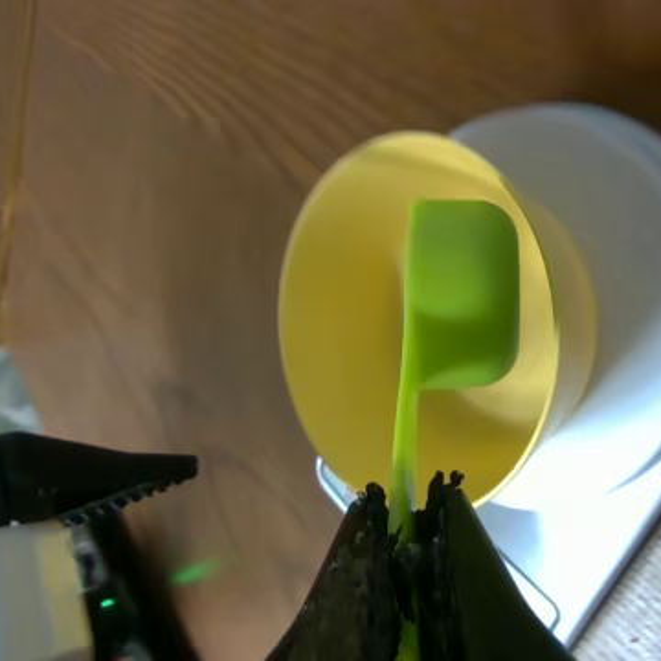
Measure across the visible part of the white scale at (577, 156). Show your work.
True span ≈ 15.6 cm
Opposite edges: (595, 107), (624, 563)
Apparent span = √((624 − 595)² + (563 − 107)²) = 457 px
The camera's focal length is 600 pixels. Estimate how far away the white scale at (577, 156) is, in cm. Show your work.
Distance from the camera = focal length × true span ÷ apparent span = 600 × 15.6 ÷ 457 = 20.5 cm
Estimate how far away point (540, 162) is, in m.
0.199
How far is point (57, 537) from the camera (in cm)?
15.7
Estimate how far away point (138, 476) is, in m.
0.256
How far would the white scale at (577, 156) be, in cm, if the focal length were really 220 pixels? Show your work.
Distance from the camera = focal length × true span ÷ apparent span = 220 × 15.6 ÷ 457 = 7.5 cm
